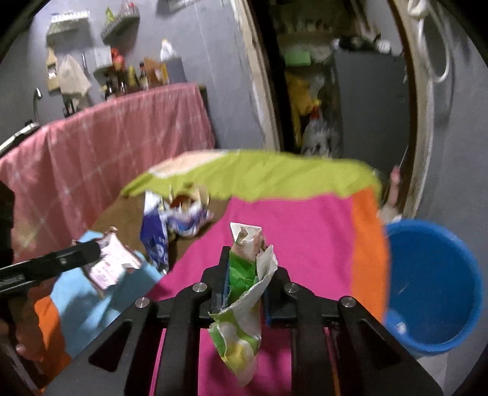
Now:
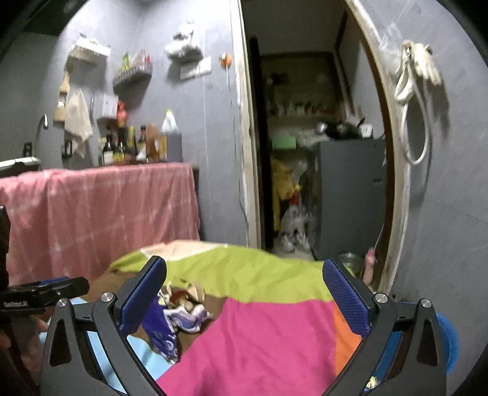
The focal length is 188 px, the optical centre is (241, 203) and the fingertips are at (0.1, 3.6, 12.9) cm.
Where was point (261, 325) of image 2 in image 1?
[267, 222]
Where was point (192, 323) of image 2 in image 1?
[187, 224]
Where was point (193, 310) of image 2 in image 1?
[190, 209]
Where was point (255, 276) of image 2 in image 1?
[265, 174]
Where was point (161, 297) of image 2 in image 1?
[161, 205]
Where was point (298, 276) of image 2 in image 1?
[312, 171]
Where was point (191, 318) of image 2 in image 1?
[186, 218]
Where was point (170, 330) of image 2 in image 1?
[163, 234]
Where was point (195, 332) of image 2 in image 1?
[193, 235]
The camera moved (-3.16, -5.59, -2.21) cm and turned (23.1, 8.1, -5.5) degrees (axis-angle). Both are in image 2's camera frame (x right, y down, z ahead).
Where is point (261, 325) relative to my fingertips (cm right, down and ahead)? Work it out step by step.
Match in image 1: (267, 222)
Lens distortion: too large to triangulate
Depth: about 20.6 cm
Right of the camera: about 2.6 cm
Down from the camera: about 15.9 cm
Offset = (right, down, depth) - fingertips = (2.6, 15.9, 20.6) - (0.1, 3.6, 12.9) = (2.5, 12.3, 7.7) cm
Between the fingers? no
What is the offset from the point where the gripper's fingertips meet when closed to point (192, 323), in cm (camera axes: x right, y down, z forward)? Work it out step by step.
Match in image 1: (187, 224)
Lens distortion: too large to triangulate
Depth: about 19.1 cm
Right of the camera: about -6.1 cm
Down from the camera: about 14.9 cm
Offset = (right, down, depth) - fingertips = (-6.1, 14.9, 19.1) - (0.1, 3.6, 12.9) = (-6.2, 11.3, 6.2) cm
Between the fingers? no
